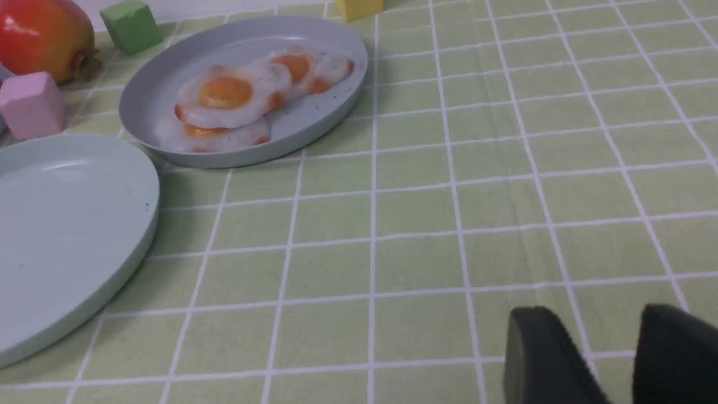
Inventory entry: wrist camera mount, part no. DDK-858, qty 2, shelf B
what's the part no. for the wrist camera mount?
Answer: DDK-858
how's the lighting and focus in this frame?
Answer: Dim and slightly soft
Can you tell how far the empty plate seen at (36, 237) is from the camera? Report lengths in centimetres. A rough figure will do.
Answer: 36
From where the camera stands, is point (184, 46) or point (101, 247) closer?
Answer: point (101, 247)
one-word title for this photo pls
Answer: Tabletop
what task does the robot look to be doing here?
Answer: It seems to be a tabletop pick-and-place task with toy food, plates and blocks.
Depth reading at the fried eggs seen at (225, 93)? Report lengths in centimetres. A rough figure will do.
Answer: 42
